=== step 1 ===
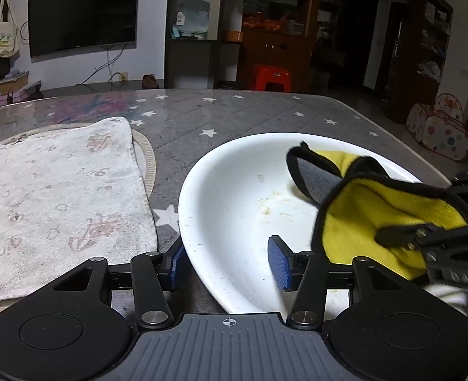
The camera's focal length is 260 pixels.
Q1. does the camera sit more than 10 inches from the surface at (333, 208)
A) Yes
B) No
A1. B)

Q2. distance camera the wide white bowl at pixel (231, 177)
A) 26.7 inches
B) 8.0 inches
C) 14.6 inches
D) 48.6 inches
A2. B)

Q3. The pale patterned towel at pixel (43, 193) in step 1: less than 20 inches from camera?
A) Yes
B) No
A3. A)

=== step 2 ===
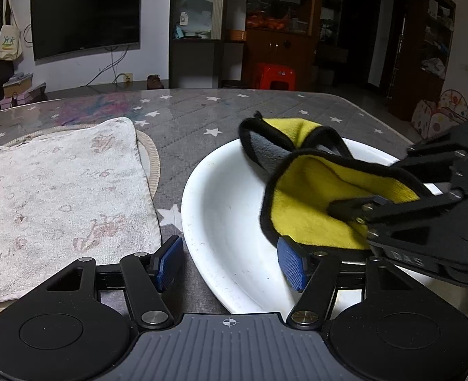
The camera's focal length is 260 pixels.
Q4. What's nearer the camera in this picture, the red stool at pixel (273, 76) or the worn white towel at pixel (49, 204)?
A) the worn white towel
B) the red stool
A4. A)

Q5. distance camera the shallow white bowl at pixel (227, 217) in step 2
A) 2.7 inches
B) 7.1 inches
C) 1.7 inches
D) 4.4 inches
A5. B)

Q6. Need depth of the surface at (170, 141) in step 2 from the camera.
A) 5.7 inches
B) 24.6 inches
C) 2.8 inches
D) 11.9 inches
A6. D)

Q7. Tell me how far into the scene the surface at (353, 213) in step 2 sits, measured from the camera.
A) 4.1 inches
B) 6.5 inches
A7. B)

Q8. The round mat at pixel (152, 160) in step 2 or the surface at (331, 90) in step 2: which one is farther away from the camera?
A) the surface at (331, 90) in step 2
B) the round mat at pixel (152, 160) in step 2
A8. A)

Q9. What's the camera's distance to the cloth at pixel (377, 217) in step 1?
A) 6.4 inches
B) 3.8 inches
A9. A)

